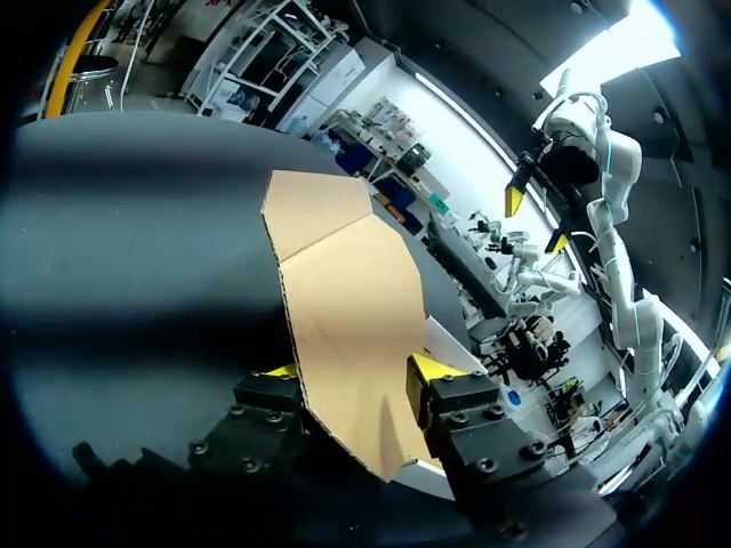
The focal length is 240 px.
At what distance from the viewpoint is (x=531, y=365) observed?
2218 millimetres

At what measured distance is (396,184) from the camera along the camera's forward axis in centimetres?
434.3

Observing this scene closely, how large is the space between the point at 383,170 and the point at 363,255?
14.999 ft

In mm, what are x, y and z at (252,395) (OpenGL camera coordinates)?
(-39, -44, -67)

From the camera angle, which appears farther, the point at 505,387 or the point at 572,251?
the point at 572,251

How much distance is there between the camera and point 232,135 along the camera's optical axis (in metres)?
0.339

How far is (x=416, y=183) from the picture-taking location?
14.447 ft

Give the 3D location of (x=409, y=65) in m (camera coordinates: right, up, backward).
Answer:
(0.862, 4.163, -3.601)

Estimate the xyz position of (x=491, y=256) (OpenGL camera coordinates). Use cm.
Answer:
(237.6, 22.7, -418.6)

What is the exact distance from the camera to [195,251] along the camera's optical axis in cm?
15.5

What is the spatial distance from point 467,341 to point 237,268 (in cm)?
44.4

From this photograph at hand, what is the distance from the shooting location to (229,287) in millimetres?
161

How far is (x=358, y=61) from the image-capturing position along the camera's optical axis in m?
3.089

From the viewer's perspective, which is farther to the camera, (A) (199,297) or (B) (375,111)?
(B) (375,111)

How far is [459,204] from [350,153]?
2404 millimetres

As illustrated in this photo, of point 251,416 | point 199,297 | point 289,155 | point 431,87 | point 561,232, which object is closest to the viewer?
point 251,416

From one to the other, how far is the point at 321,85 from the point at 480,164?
3359 mm

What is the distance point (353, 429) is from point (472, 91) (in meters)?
5.166

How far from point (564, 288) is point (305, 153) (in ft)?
5.174

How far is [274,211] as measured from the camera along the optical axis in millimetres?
89

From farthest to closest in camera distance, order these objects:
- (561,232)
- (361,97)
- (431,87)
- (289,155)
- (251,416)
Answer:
(361,97) > (431,87) > (289,155) > (561,232) > (251,416)

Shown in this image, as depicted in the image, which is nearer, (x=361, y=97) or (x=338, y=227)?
(x=338, y=227)

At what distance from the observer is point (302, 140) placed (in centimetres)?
64.8
